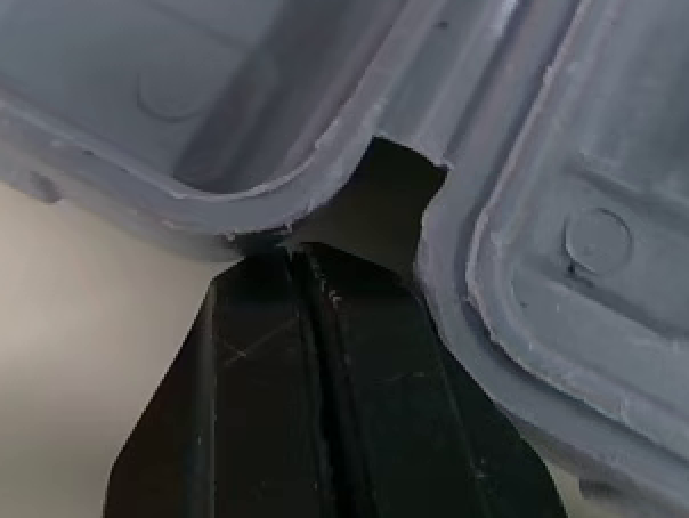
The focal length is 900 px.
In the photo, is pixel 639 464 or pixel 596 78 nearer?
pixel 639 464

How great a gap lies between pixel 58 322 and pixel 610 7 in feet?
0.224

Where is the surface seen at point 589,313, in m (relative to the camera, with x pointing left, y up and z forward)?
(-0.023, -0.005, 0.089)

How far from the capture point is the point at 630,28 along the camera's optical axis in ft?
0.367

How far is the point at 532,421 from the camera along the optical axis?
0.083 meters

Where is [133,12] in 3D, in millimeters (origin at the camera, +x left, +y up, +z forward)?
(26, 30, 105)

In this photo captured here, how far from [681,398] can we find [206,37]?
0.210 feet

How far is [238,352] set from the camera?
0.232 ft

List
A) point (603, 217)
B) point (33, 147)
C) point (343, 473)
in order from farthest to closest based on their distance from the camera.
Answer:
point (603, 217), point (33, 147), point (343, 473)

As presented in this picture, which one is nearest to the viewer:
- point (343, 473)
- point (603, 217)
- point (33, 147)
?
point (343, 473)

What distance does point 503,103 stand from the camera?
0.092m

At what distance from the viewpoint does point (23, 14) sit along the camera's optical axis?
10.1 centimetres

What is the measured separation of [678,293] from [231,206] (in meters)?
0.052

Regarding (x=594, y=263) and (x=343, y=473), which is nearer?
(x=343, y=473)

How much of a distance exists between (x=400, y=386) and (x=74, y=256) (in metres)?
0.046

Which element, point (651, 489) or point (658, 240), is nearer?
point (651, 489)

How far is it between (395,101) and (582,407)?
0.033 m

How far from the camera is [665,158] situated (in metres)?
0.109

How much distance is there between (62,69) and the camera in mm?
100

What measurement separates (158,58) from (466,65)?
3.6 cm

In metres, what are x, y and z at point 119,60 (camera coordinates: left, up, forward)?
(0.027, 0.024, 0.102)

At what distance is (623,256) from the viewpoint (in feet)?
0.340

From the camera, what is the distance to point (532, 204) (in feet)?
0.304
